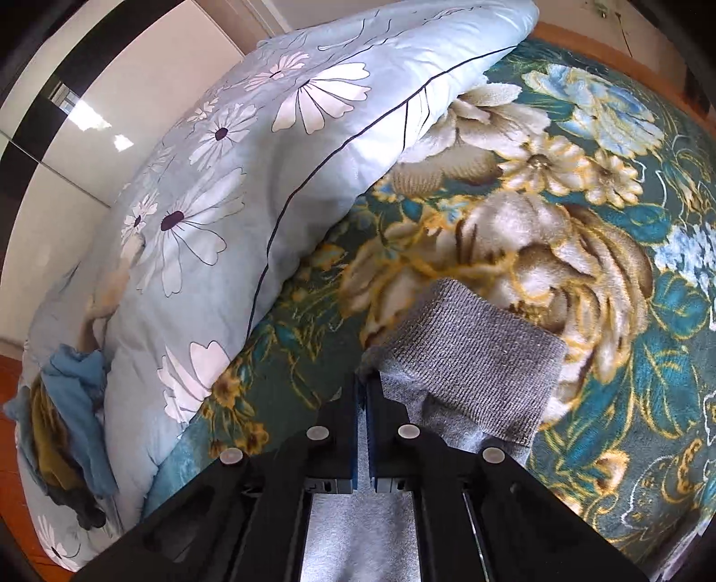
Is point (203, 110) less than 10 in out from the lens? No.
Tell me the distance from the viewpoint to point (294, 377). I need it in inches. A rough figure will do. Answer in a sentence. Seen from the camera, point (294, 377) lies at a depth of 8 in.
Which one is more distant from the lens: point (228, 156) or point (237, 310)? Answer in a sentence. From the camera's viewpoint, the farther of point (228, 156) and point (237, 310) is point (228, 156).
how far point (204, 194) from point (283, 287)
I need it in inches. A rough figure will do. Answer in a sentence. Point (283, 287) lies at a distance from point (204, 194) of about 6 in.
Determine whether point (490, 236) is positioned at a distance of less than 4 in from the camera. No.
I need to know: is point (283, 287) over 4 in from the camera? Yes.
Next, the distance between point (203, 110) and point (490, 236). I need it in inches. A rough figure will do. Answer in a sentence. The actual distance between point (203, 110) and point (490, 236) is close to 30 in.
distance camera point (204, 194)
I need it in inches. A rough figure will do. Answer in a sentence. Point (204, 194) has a depth from the camera of 10 in.
